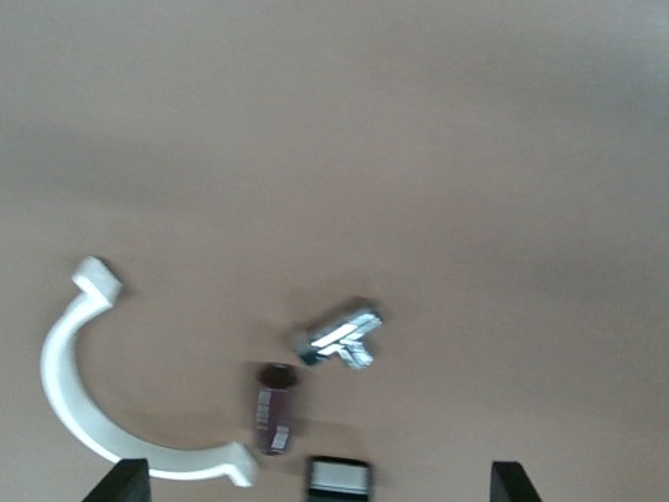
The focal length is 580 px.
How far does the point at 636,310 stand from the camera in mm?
379

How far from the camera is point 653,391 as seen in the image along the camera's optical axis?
406 mm

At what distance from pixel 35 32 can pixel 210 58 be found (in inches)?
3.82

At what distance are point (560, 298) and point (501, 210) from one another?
0.254 feet

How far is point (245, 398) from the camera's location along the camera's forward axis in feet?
1.396

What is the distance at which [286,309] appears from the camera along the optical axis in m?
0.392

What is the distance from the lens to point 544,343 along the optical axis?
0.393 meters

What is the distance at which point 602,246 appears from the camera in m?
0.362

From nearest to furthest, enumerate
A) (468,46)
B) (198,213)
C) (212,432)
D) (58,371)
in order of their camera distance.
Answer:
(468,46) < (198,213) < (58,371) < (212,432)

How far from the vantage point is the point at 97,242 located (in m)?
0.378

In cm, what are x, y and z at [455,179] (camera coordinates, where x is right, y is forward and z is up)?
(7.3, 34.9, 4.3)

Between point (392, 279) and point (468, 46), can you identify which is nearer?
point (468, 46)

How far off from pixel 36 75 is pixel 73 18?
40 mm

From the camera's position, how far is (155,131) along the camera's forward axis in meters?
0.346

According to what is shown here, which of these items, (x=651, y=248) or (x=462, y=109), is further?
(x=651, y=248)

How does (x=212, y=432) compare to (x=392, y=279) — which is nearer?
(x=392, y=279)

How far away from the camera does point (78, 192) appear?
1.196ft

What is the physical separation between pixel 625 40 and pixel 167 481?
44.8cm

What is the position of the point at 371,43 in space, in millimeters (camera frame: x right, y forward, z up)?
(21, 320, 113)

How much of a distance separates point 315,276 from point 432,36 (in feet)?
0.533

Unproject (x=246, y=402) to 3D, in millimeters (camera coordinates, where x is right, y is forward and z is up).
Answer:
(-65, 427, -113)

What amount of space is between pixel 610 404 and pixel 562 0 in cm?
28.1

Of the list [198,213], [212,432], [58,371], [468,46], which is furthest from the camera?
[212,432]
